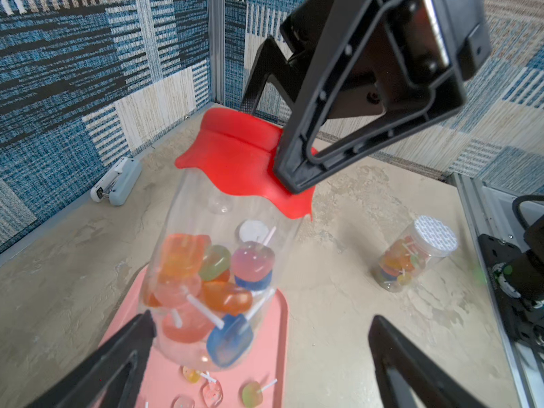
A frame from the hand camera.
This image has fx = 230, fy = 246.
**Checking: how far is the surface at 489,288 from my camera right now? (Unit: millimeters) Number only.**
415

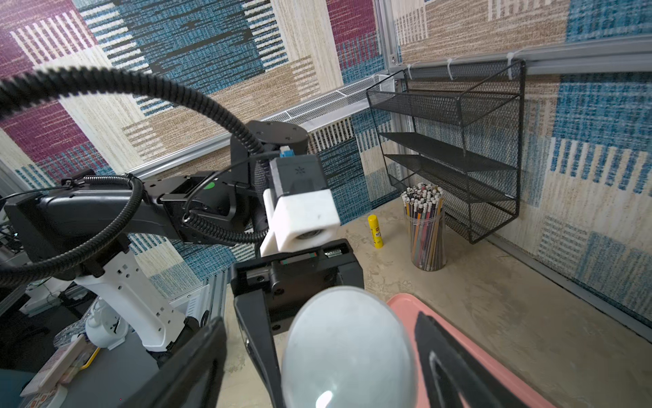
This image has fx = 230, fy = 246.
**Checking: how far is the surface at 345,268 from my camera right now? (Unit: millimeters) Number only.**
190

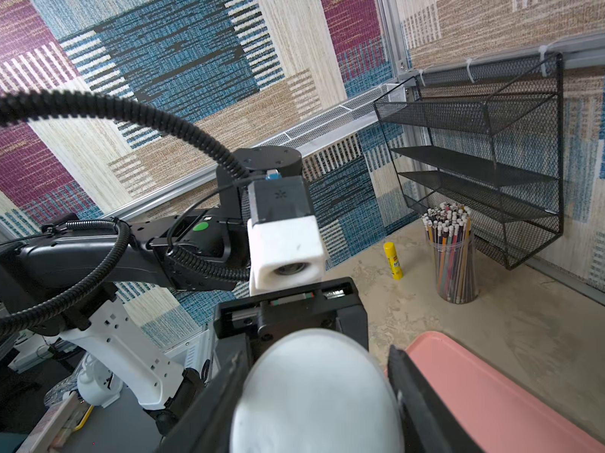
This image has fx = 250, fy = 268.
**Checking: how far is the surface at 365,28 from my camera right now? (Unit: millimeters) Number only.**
631

